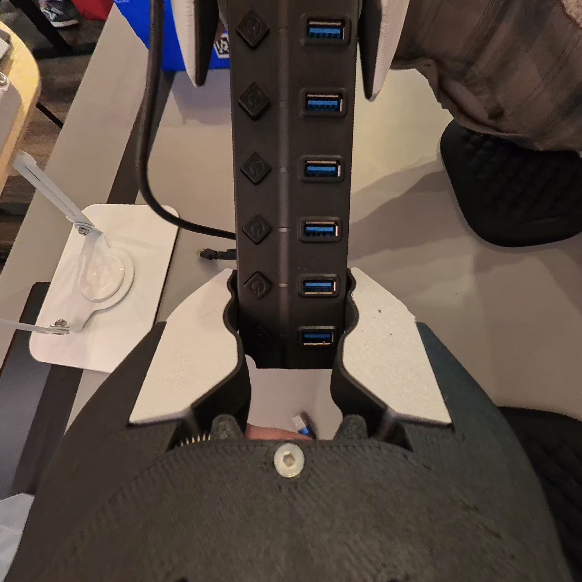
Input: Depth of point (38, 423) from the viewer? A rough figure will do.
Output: 290 millimetres
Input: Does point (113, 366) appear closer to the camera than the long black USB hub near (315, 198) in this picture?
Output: no
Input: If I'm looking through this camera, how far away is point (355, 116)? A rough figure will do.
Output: 347 millimetres
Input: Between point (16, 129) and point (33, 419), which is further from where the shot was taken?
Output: point (33, 419)
